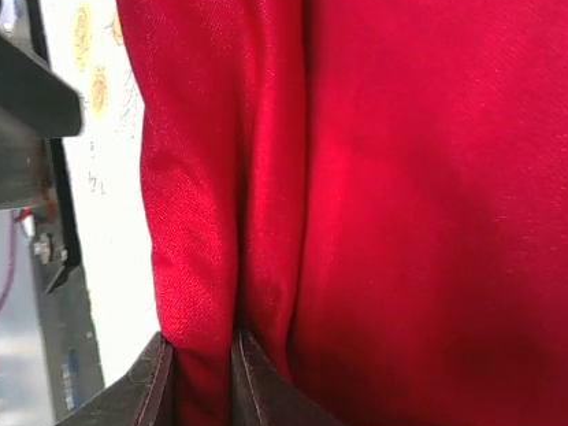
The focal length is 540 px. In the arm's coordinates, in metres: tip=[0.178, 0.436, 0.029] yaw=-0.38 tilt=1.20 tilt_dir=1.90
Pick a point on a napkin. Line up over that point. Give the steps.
Napkin: pixel (430, 211)
Going straight down, the gripper lands at: (251, 335)
Offset right in the picture ≈ 0.061 m
Offset up in the picture ≈ 0.035 m
Picture right, in the arm's axes = (cos(yaw), sin(yaw)) = (cos(-0.38), sin(-0.38)) = (0.929, -0.371)
Picture up, in the arm's axes = (-sin(yaw), cos(yaw)) = (0.371, 0.929)
Move = offset right × picture right + offset up × picture up = 0.061 × (0.929, -0.371) + 0.035 × (0.371, 0.929) = (0.070, 0.010) m
Target = tip + move = (0.178, 0.436) + (0.070, 0.010) = (0.248, 0.446) m
Length of the move = √(0.070² + 0.010²) = 0.071 m
Lined up before moving (within 0.02 m)? 0.071 ≥ 0.02, so no
